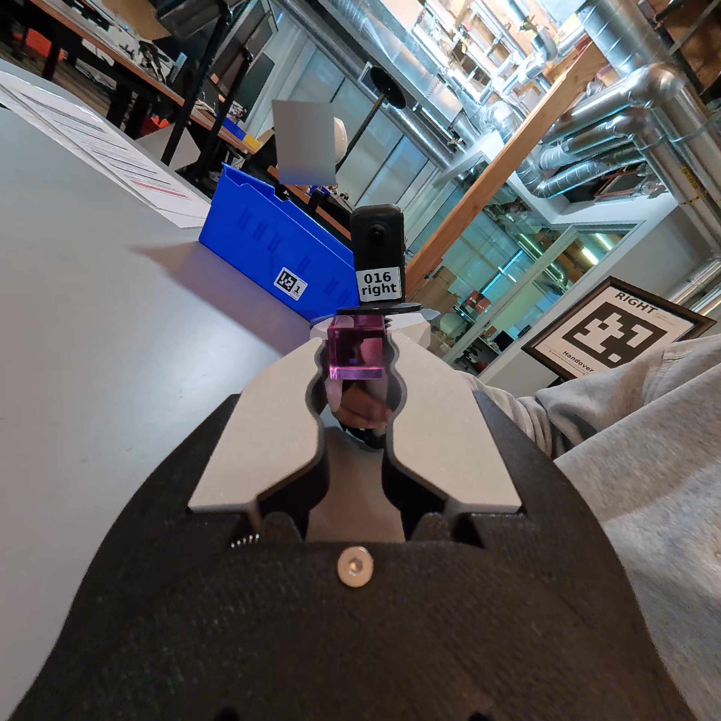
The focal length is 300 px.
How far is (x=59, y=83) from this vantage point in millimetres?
3114

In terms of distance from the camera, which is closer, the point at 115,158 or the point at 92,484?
the point at 92,484

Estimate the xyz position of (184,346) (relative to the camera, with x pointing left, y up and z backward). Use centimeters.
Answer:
(13.7, 1.1, -23.5)

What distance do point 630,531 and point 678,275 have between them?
136.70 inches

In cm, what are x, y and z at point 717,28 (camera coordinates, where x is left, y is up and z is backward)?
(-250.0, 232.4, -211.7)

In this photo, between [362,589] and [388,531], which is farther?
[388,531]

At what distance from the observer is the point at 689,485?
22.6 centimetres

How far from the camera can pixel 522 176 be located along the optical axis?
3508 mm

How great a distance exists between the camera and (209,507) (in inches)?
2.48

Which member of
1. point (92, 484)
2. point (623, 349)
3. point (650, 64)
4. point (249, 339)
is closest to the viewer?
point (92, 484)

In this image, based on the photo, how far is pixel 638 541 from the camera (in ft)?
0.710

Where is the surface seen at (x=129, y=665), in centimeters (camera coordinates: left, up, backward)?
(3.1, -4.1, -4.0)

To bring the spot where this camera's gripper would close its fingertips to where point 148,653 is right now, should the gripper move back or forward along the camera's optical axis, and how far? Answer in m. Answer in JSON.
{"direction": "back", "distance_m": 0.103}

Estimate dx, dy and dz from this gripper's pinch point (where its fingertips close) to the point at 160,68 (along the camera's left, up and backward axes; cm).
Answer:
(144.6, 210.3, -204.1)

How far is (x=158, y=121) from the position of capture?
3.300m

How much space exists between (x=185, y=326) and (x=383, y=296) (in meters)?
0.173

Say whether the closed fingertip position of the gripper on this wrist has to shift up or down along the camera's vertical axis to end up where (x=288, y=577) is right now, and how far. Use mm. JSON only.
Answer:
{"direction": "down", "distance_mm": 44}

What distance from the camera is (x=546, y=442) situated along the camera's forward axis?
0.365 meters

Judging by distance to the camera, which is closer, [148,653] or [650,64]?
[148,653]

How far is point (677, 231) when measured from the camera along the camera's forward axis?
8.005ft

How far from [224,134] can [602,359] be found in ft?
11.800

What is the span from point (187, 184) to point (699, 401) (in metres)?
0.794

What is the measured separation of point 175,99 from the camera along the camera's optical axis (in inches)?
86.91

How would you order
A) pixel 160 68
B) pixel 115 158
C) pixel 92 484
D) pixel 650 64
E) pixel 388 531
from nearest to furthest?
pixel 92 484, pixel 388 531, pixel 115 158, pixel 650 64, pixel 160 68

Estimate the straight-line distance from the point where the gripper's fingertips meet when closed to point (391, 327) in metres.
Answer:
0.030

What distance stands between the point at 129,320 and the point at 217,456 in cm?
20.1

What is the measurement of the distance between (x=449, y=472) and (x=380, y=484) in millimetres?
210
